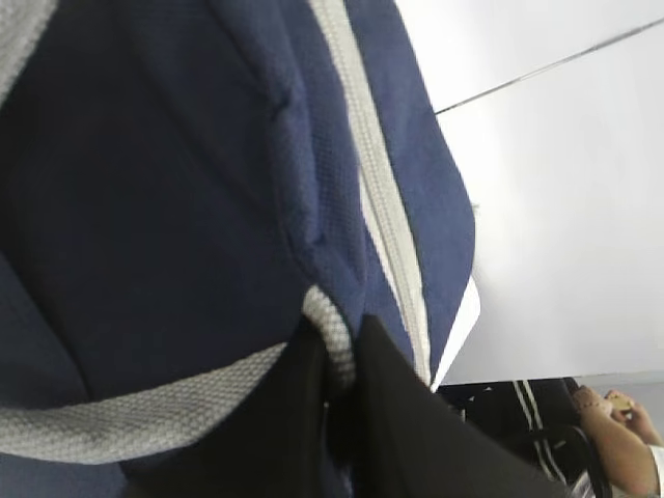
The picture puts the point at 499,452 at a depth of 6.7 cm.
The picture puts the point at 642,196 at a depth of 61.5 cm.
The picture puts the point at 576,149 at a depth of 62.1 cm.
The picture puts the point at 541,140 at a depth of 62.9 cm.
